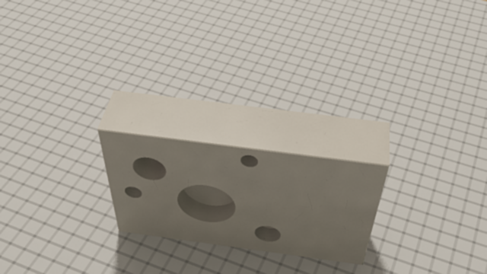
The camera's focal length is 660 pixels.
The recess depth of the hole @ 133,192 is 6 mm.
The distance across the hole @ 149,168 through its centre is 19 mm.
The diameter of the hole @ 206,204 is 33 mm.
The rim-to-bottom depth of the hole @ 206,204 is 12 mm.
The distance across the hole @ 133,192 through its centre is 10 mm.
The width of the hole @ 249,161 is 9 mm.
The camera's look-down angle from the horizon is 46 degrees.
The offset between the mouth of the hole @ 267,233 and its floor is 10 mm.
